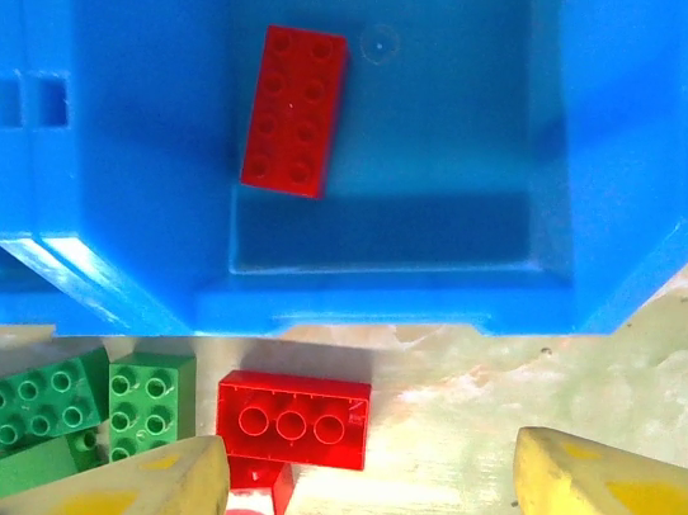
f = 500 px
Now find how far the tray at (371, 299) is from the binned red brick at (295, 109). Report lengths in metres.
0.08
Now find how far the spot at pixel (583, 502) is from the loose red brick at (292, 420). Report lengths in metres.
0.16
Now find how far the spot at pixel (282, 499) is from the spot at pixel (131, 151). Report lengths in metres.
0.16
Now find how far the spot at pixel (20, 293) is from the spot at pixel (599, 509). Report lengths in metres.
0.19
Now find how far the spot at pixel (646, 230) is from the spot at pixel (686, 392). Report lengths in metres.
0.14
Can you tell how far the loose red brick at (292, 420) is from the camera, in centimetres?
21
